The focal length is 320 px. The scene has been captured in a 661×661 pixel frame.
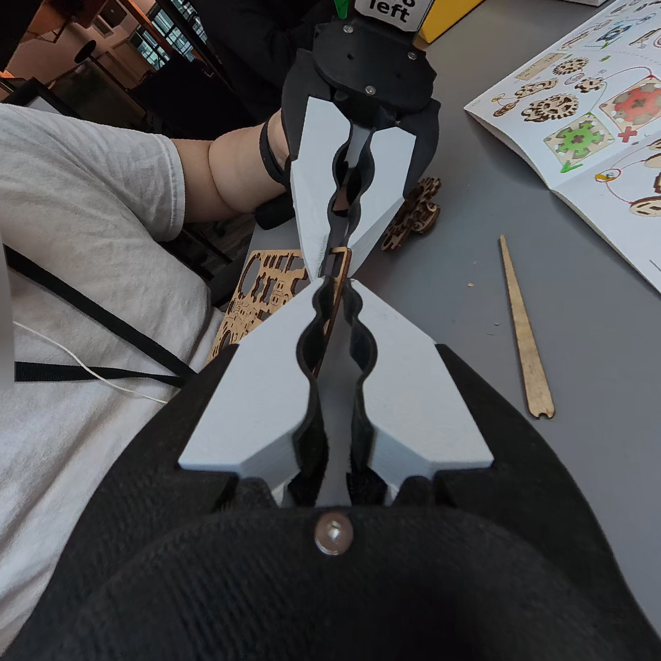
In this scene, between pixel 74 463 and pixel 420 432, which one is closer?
pixel 420 432

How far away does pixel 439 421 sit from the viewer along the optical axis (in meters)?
0.073

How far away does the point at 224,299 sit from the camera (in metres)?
0.567

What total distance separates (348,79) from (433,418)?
184 millimetres

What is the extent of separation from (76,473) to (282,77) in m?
1.025

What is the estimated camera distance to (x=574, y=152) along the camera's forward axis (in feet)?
0.559

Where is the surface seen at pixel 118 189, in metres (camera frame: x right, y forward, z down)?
(-0.225, 0.339, -0.151)

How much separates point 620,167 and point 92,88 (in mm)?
6309

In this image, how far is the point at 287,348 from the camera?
95 millimetres

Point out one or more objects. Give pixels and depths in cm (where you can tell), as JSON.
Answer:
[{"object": "long tapered pale wooden stick", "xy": [524, 333], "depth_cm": 14.6}, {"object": "smooth grey tabletop", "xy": [603, 341], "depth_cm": 12.9}, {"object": "thin dark-edged plywood strip", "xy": [331, 324]}]

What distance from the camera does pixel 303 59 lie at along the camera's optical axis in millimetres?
168

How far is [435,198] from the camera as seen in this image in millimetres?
235

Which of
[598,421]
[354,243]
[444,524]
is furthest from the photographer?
[354,243]

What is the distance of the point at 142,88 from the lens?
1.066m

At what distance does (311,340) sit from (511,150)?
214 mm

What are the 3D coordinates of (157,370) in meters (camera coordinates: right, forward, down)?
(-0.155, 0.298, 0.035)

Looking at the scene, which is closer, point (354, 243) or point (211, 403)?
point (211, 403)

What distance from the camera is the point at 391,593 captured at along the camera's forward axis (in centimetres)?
4.6
